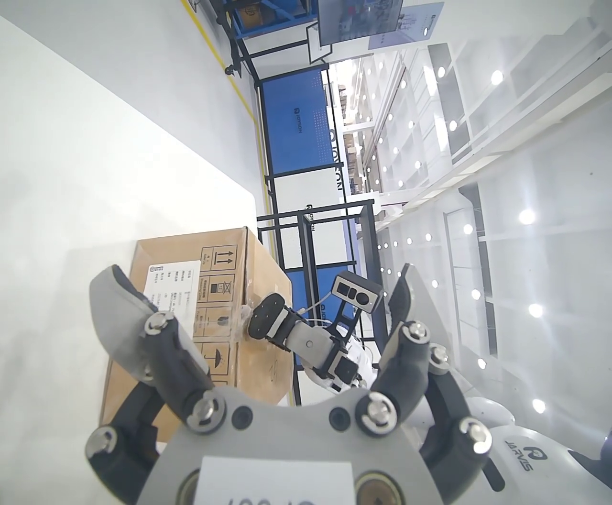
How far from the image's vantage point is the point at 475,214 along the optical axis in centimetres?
430.5

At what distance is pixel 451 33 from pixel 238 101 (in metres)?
2.756

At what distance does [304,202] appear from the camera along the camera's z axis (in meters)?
3.206

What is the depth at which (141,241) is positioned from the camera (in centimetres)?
31.5

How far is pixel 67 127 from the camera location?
0.222 metres

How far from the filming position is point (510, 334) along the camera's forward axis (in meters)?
3.856

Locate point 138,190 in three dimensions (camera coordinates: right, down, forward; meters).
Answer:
(-0.219, -0.094, 0.317)

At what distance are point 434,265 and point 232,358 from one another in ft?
19.341

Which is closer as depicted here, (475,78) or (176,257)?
(176,257)

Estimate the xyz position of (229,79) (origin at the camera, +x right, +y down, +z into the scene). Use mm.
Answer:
(-675, -1913, 2388)

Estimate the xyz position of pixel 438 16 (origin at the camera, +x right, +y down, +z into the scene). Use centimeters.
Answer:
(163.2, -269.2, 229.1)

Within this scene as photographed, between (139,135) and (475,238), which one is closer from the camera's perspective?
(139,135)

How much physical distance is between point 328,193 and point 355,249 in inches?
33.90

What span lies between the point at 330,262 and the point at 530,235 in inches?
130.93

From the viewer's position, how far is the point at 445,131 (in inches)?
160.10

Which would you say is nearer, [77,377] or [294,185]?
[77,377]

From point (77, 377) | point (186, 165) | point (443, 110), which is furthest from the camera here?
point (443, 110)

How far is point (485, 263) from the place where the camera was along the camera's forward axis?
166.78 inches

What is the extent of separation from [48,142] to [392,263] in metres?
6.506

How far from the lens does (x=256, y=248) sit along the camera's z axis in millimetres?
318

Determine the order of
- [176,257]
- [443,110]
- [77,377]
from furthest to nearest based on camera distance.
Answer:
[443,110] → [176,257] → [77,377]

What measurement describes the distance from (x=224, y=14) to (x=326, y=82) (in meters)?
1.632

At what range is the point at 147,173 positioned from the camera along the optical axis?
13.19 inches
